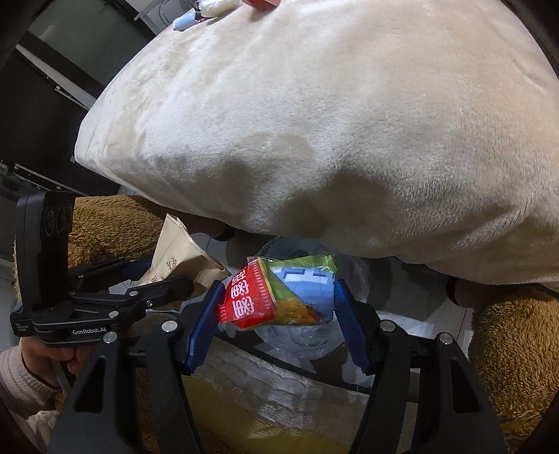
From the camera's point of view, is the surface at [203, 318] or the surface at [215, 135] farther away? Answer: The surface at [215, 135]
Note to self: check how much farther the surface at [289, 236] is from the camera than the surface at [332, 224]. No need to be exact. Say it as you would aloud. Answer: Six centimetres
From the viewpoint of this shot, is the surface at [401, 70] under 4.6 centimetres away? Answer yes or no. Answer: No
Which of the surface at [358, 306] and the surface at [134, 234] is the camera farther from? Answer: The surface at [134, 234]
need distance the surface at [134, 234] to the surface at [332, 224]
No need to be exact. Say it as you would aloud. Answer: Thirty-three centimetres
